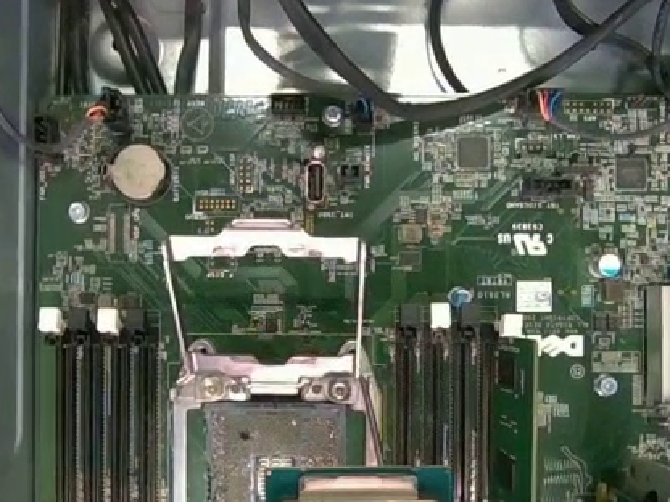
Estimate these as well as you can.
distance camera the silver cpu cover at (263, 242)
[centimetres] A rough figure will do. Tell me briefly.
Answer: Around 24 centimetres.
does the point at (646, 16) exceed 10 centimetres in distance from the camera
Answer: yes
Calculate the distance from the silver cpu cover at (263, 242) to the point at (184, 422). [centimetres] A rough figure will do. Tell me briefly.
Answer: Somewhere around 7 centimetres.
How far does the camera sit from the point at (511, 15)? [centimetres] A rough figure will do. Answer in a sentence.
Answer: The point at (511, 15) sits about 26 centimetres away.
What's the z-distance of the point at (641, 119) from the camera? [centimetres] A rough figure will do. Tell me briefly.
Answer: Around 24 centimetres.
